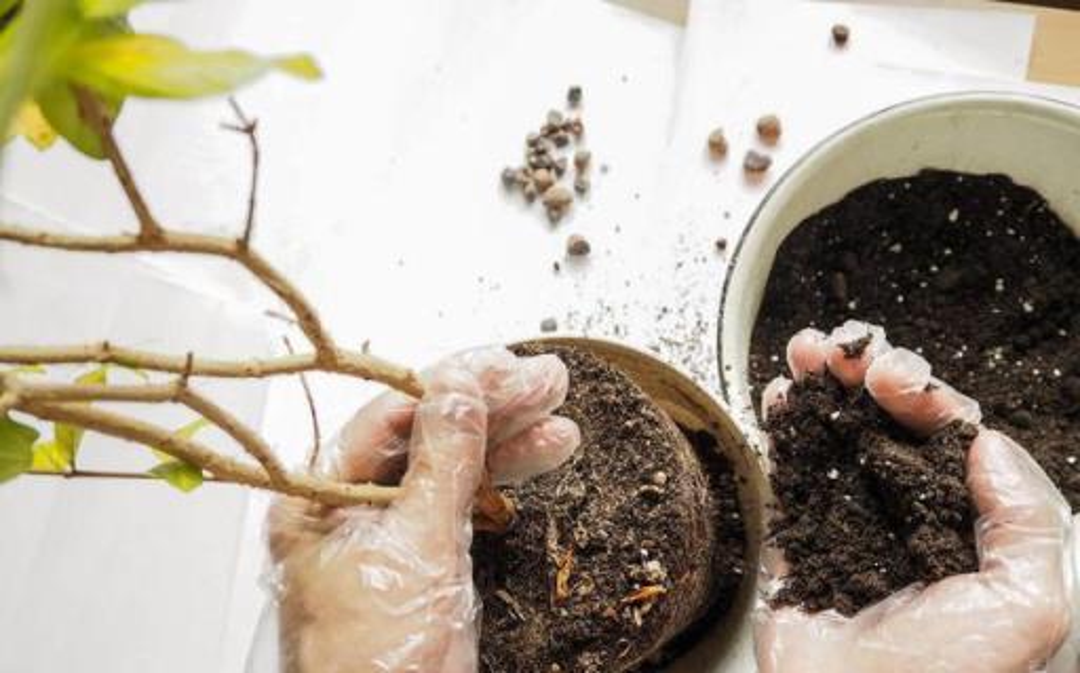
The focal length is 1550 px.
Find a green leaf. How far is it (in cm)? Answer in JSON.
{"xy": [171, 68], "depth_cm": 39.9}
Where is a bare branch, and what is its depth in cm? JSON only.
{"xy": [207, 456], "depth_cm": 54.2}
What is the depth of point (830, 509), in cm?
70.5
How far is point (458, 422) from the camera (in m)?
0.672
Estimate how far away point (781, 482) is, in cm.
71.4
